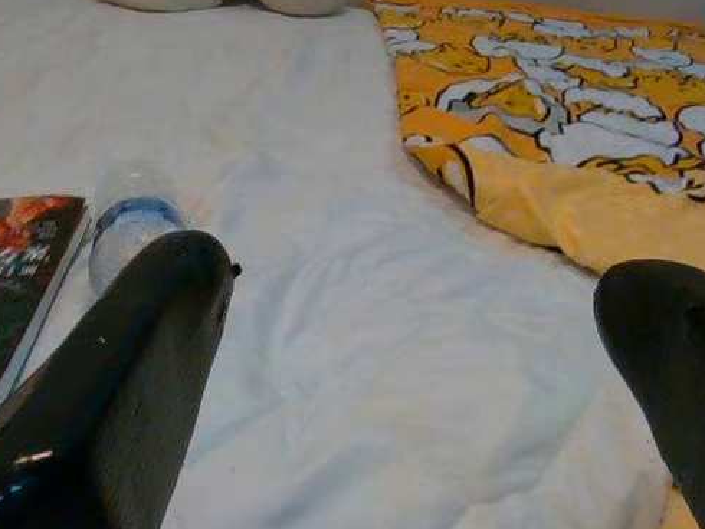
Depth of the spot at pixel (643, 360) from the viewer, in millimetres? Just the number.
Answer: 90
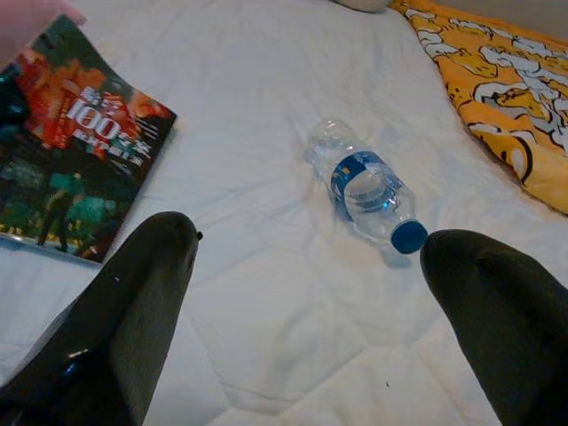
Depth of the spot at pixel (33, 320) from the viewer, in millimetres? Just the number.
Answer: 255
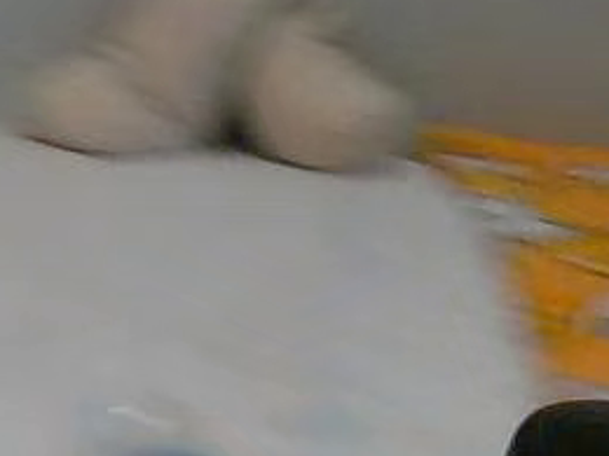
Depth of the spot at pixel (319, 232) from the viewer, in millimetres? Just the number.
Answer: 903
